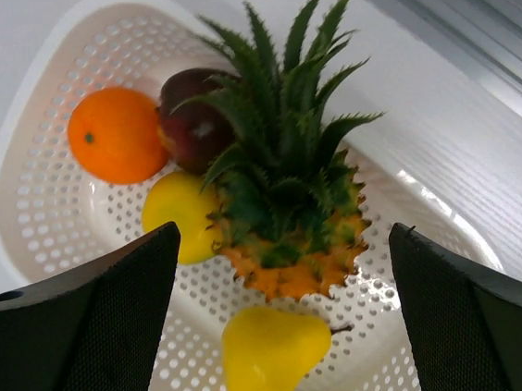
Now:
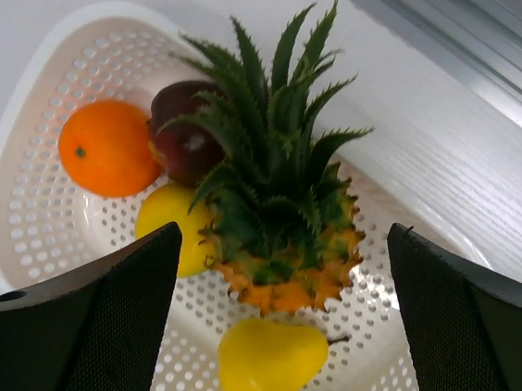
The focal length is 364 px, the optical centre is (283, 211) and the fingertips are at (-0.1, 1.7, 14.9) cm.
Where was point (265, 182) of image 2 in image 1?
[276, 165]
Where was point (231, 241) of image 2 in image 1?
[240, 224]
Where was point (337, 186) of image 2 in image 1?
[345, 171]
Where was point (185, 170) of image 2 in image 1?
[193, 156]
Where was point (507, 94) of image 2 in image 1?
[514, 89]
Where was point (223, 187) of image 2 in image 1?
[234, 168]
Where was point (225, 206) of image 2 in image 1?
[234, 190]
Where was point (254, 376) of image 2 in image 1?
[258, 363]
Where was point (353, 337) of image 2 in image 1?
[355, 327]
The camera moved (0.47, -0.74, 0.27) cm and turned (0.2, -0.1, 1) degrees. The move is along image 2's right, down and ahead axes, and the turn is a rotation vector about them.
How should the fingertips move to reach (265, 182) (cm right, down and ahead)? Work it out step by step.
Match in image 1: (276, 165)
Lens distortion: small
With the camera's turn undone = (276, 165) rotated by (-0.2, 0.1, -1) degrees = (276, 166)
Parallax in y = 166 - 182 = -16 px
Pixels from centre = 166 - 211 = -45 px
Depth = (focal length * move down - pixels from centre * move ahead) / parallax = (364 * (-0.74) - (-45) * 0.27) / (-16) = (-269.36 - (-12.15)) / (-16) = -257.21 / (-16) = 16.1 cm
Right of the camera = (x - centre x) * depth / focal length = (265 - 283) * 16.1 / 364 = -0.8 cm
Down from the camera = (y - centre y) * depth / focal length = (182 - 211) * 16.1 / 364 = -1.3 cm
From the fingertips = (right, down, depth) - fingertips = (-0.8, -1.3, 16.1) - (-0.1, 1.7, 14.9) = (-0.7, -3.0, 1.2) cm
Would closing now pinch that exact spot? no
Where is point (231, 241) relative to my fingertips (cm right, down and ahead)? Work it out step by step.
Match in image 1: (240, 224)
Lens distortion: small
With the camera's turn undone = (240, 224) rotated by (-0.2, 0.1, -1) degrees = (241, 226)
Parallax in y = 226 - 241 = -15 px
Pixels from centre = 226 - 211 = 15 px
Depth = (focal length * move down - pixels from centre * move ahead) / parallax = (364 * (-0.74) - 15 * 0.27) / (-15) = (-269.36 - 4.05) / (-15) = -273.41 / (-15) = 18.2 cm
Right of the camera = (x - centre x) * depth / focal length = (231 - 283) * 18.2 / 364 = -2.6 cm
Down from the camera = (y - centre y) * depth / focal length = (241 - 211) * 18.2 / 364 = 1.5 cm
From the fingertips = (right, down, depth) - fingertips = (-2.6, 1.5, 18.2) - (-0.1, 1.7, 14.9) = (-2.5, -0.2, 3.3) cm
Would closing now pinch that exact spot? no
